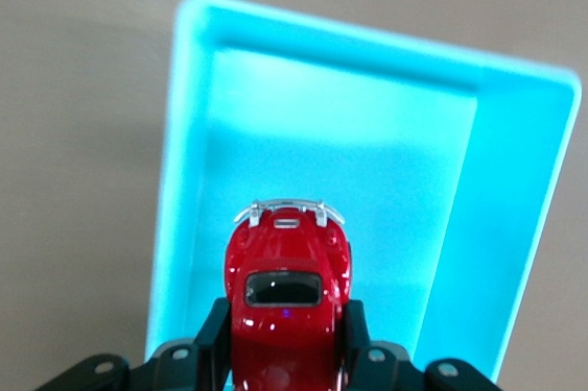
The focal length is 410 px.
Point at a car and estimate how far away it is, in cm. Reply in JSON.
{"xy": [288, 264], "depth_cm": 13.9}
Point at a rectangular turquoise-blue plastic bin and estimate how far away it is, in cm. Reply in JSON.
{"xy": [430, 141], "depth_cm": 34.4}
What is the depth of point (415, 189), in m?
0.35
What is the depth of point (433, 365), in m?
0.11
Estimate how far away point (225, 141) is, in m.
0.32
